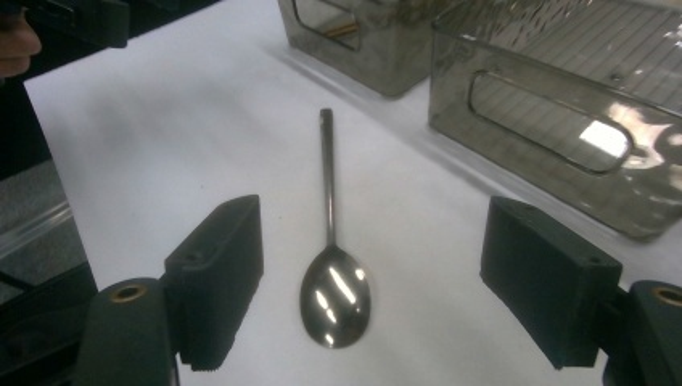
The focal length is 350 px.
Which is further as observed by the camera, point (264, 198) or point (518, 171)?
point (264, 198)

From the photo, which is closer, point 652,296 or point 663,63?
point 652,296

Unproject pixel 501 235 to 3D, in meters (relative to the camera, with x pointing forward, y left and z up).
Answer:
(0.091, -0.042, -0.011)

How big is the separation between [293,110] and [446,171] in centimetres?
13.5

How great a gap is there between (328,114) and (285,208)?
0.296 feet

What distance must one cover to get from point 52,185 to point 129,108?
1.29m

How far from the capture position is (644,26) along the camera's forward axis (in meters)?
0.30

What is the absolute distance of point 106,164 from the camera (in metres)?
0.28

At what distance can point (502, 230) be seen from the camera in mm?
91

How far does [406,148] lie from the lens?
0.815ft

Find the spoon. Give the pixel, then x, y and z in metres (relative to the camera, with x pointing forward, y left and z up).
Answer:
(333,295), at (0.188, 0.004, -0.055)

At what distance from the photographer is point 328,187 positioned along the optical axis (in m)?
0.23

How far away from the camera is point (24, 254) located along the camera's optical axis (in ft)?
3.61

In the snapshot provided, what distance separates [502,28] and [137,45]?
0.38m

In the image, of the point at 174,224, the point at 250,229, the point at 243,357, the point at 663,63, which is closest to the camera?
the point at 250,229

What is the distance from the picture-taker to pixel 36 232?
115.2 centimetres

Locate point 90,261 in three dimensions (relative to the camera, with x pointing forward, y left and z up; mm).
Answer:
(221, 159, -44)

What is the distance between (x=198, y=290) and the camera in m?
0.07
